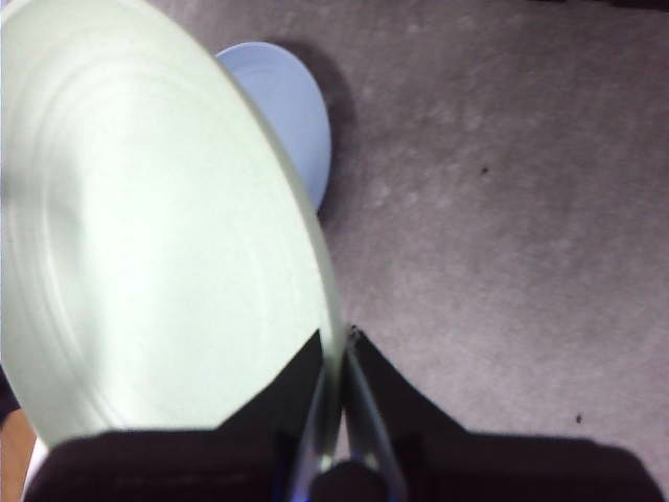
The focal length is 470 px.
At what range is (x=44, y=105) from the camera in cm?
18.2

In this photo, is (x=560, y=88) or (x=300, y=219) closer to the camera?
(x=300, y=219)

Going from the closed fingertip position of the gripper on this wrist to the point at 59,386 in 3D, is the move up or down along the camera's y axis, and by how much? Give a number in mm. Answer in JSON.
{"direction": "down", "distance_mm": 37}

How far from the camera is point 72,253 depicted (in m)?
0.209

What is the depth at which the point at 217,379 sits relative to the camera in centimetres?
17.3

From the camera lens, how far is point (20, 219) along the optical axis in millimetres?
213

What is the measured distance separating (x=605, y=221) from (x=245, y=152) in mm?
231

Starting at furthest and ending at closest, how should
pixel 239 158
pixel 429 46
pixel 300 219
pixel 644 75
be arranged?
pixel 429 46, pixel 644 75, pixel 239 158, pixel 300 219

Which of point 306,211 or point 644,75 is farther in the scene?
point 644,75

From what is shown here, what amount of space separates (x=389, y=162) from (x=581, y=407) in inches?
8.18

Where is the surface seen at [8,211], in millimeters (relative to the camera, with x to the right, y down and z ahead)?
(-150, -17, 213)

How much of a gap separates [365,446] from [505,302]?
9.47 inches

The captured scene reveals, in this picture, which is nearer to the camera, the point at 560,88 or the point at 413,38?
the point at 560,88

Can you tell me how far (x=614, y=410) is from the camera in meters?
0.277

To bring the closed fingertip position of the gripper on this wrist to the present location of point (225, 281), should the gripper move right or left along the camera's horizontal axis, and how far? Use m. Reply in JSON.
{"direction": "left", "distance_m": 0.040}

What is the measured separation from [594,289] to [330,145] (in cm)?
22.0

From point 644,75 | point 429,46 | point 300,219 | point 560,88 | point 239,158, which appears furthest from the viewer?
point 429,46

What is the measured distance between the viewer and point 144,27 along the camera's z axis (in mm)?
143

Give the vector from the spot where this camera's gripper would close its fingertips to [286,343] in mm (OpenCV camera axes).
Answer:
(-18, 4, 17)

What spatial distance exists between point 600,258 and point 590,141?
0.071 m

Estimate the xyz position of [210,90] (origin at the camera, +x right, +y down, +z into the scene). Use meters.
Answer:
(-0.039, -0.047, 0.140)

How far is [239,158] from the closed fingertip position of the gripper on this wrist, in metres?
0.063

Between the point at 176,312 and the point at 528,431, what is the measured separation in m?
0.238

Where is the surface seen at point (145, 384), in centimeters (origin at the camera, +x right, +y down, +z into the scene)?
(-8.2, 5.7, 19.8)

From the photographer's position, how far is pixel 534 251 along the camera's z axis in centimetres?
30.1

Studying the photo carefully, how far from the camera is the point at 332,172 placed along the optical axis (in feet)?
1.266

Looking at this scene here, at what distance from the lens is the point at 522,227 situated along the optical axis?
0.306 meters
